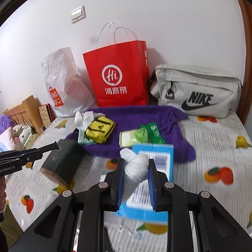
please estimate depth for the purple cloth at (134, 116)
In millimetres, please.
Maybe 447 mm.

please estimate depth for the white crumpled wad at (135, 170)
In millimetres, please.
Maybe 97 mm.

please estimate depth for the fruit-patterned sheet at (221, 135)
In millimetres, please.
Maybe 290 mm.

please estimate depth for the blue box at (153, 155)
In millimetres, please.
Maybe 226 mm.

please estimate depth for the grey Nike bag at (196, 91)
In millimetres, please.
Maybe 338 mm.

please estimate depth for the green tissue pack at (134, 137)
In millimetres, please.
Maybe 315 mm.

